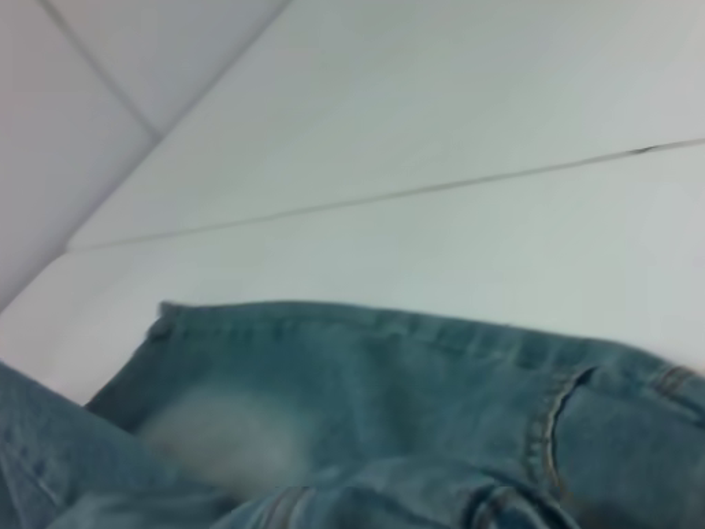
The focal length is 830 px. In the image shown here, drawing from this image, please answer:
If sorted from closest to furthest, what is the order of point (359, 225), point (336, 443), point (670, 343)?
1. point (670, 343)
2. point (336, 443)
3. point (359, 225)

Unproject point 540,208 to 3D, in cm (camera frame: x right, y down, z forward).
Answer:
(10.3, -3.1, 45.3)

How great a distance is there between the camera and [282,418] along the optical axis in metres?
0.437

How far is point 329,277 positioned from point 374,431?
168 millimetres

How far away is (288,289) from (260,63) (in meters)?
0.594

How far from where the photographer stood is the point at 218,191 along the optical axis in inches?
31.57

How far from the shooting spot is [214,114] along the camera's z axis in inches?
40.32

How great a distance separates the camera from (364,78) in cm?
79.5

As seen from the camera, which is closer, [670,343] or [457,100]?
[670,343]

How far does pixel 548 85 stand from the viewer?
0.557 m

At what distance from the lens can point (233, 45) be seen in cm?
114.6

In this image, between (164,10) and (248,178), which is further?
(164,10)

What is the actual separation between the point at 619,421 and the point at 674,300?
0.220ft

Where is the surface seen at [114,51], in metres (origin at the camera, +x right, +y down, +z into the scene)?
(-0.289, -0.259, 1.014)

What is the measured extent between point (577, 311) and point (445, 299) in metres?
0.084

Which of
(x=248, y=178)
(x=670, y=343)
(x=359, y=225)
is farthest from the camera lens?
(x=248, y=178)

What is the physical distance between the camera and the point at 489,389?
365mm

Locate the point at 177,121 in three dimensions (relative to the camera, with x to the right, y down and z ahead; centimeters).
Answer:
(-22.7, -18.6, 108.1)

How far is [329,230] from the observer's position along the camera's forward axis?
591 millimetres

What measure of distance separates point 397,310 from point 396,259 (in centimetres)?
6.0

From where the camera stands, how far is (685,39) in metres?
0.498

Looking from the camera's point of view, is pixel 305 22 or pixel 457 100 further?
pixel 305 22

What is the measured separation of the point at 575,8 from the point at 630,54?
0.386ft
